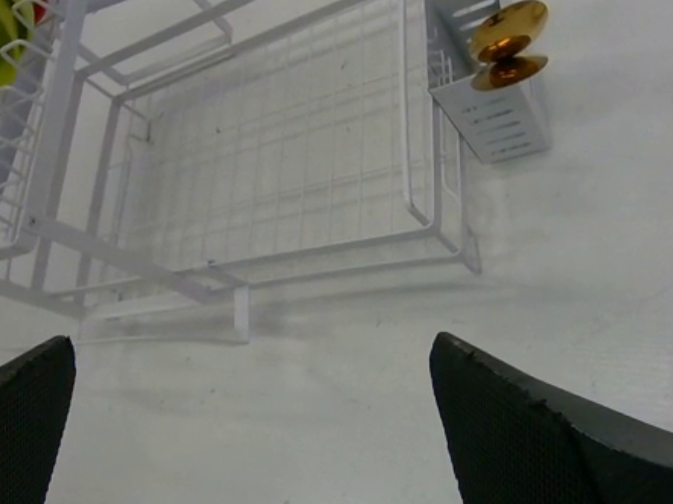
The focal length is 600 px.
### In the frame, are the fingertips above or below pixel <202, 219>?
below

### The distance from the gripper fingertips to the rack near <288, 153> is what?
44.9 centimeters

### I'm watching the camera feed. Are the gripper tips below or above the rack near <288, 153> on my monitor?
below

